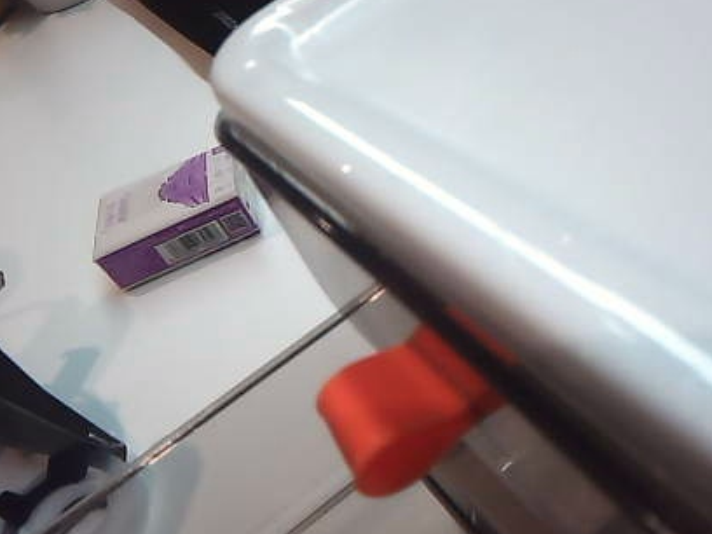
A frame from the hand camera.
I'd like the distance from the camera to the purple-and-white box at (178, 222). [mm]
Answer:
Around 372mm
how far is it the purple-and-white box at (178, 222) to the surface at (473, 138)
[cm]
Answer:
Around 29.7cm
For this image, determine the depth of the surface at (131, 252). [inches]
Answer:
Around 14.8in
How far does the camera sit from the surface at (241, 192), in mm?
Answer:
Around 376mm
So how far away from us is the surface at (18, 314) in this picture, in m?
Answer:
Around 0.420m
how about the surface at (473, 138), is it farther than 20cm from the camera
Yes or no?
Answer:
No
